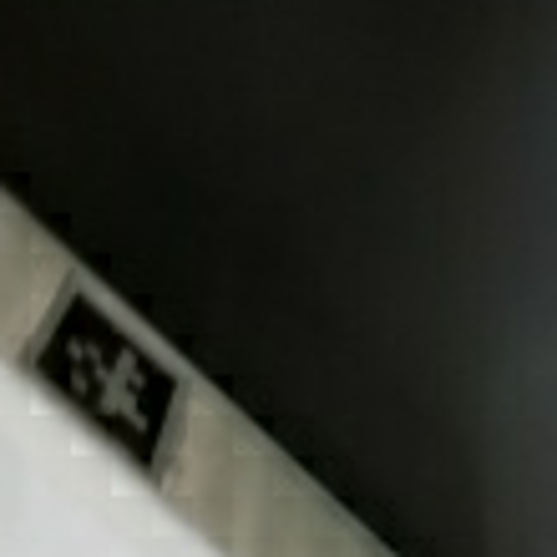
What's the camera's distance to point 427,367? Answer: 0.151 m
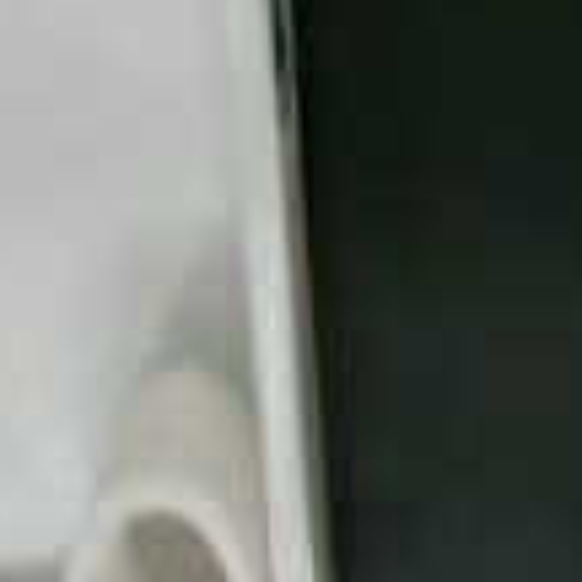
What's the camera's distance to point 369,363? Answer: 0.162 m
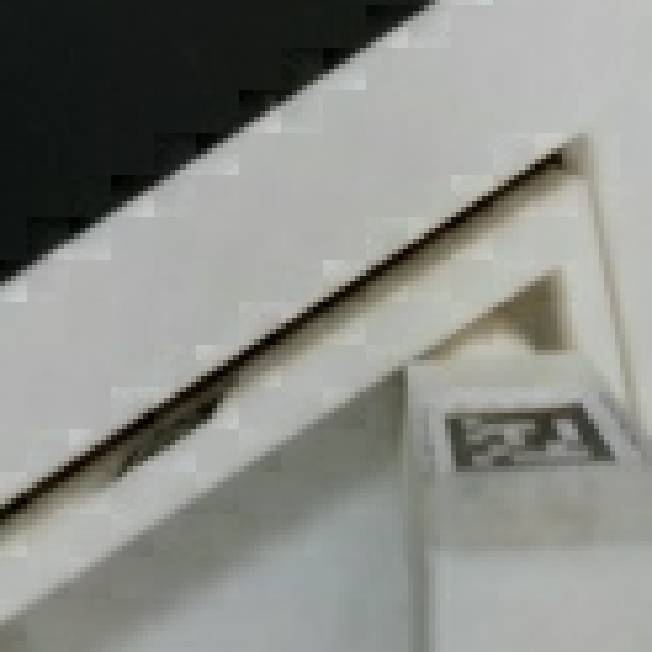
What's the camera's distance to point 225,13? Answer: 0.171 m
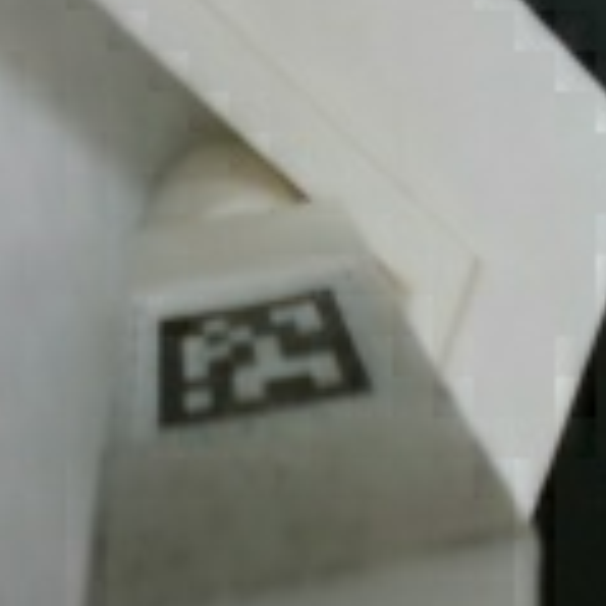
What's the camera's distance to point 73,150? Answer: 0.132 m
